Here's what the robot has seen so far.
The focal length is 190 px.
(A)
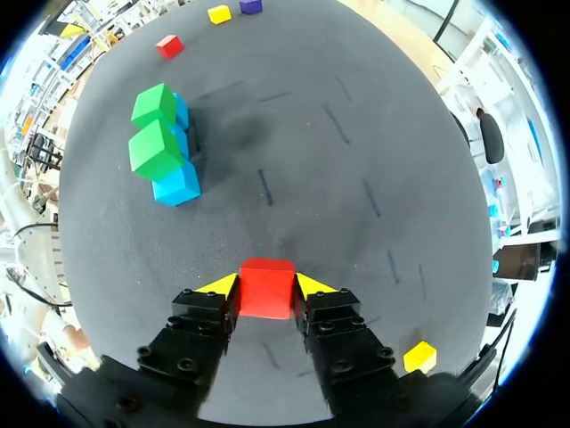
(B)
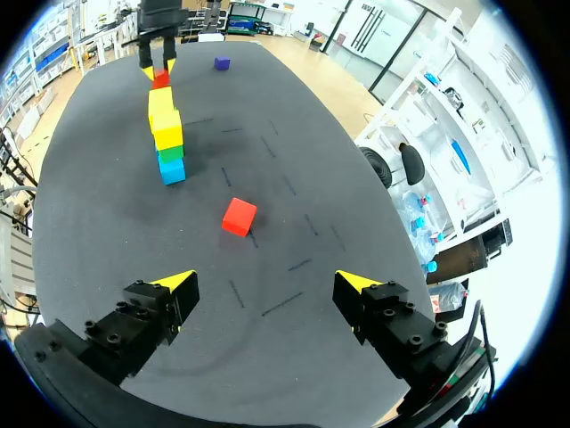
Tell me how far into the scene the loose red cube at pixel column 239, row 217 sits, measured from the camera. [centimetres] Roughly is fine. 20
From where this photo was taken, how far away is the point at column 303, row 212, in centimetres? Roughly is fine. 26
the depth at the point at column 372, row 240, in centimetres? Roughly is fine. 28
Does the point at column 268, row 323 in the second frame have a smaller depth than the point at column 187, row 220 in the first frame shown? no
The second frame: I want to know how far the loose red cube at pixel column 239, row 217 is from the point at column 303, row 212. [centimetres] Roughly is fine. 10
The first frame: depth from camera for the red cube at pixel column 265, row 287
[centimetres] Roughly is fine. 10
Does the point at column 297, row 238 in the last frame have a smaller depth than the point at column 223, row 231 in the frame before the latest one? no
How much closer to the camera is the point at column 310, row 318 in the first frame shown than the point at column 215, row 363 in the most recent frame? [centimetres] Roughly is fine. 9
